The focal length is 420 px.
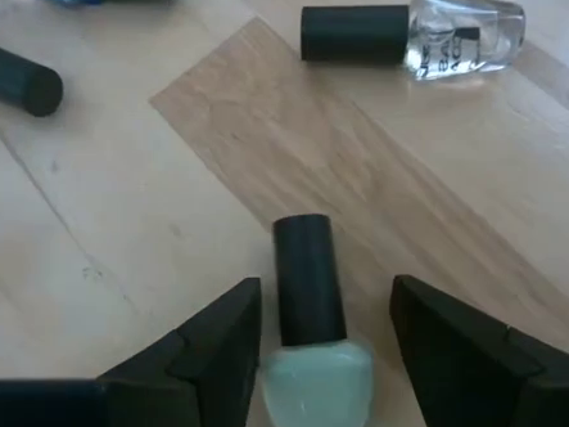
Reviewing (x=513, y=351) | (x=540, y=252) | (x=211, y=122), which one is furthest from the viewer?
(x=211, y=122)

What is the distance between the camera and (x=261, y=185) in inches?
4.83

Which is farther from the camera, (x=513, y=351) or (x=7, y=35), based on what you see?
(x=7, y=35)

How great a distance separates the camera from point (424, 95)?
4.98 inches

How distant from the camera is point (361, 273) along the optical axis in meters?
0.112

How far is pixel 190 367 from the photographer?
0.203 ft

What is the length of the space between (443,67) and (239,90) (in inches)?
2.47

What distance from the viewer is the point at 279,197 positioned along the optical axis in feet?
0.397

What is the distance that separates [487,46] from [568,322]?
8.0cm

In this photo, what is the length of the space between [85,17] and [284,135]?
87mm

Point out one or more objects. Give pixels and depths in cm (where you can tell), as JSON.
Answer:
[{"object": "clear bottle", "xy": [446, 40]}, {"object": "pale green nail polish bottle", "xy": [315, 359], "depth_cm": 9.4}]

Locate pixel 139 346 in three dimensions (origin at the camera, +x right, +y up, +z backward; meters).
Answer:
(-0.039, -0.036, -0.112)

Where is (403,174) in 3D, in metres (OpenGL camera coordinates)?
(0.034, 0.011, -0.119)

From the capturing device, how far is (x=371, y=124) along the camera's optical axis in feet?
0.411

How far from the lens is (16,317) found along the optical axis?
11.8cm

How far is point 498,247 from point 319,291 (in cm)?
5.2

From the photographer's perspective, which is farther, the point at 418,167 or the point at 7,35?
the point at 7,35

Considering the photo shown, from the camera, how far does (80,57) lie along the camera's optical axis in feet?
0.471
